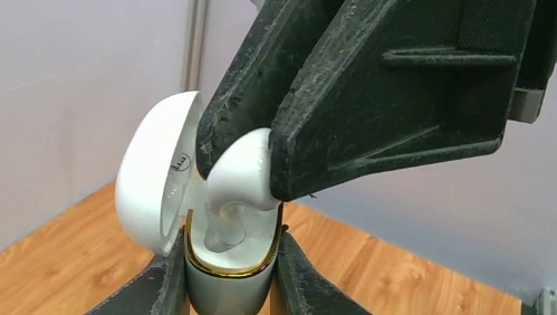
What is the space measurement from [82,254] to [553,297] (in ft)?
2.51

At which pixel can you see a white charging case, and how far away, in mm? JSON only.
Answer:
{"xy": [229, 285], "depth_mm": 105}

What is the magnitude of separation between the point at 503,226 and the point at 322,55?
2.726 feet

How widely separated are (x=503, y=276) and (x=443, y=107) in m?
0.84

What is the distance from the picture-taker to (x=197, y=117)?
125 mm

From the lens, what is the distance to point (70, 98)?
69.1 centimetres

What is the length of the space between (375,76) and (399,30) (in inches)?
0.46

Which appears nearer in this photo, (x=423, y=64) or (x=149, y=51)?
(x=423, y=64)

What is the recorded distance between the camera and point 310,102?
0.09 m

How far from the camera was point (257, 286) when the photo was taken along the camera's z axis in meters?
0.11

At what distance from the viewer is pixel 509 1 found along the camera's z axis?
0.12 metres

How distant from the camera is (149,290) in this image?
0.310ft

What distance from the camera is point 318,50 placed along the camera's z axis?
0.09 metres

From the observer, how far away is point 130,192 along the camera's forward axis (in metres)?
0.10

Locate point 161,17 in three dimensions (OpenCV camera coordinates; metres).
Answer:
(-0.202, -0.240, 0.825)

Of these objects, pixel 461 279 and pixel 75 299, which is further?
pixel 461 279

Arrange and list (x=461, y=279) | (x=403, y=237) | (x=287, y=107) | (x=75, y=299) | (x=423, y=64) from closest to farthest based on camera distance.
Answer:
(x=287, y=107) < (x=423, y=64) < (x=75, y=299) < (x=461, y=279) < (x=403, y=237)

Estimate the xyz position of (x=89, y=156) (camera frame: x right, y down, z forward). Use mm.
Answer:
(-314, -1, 779)
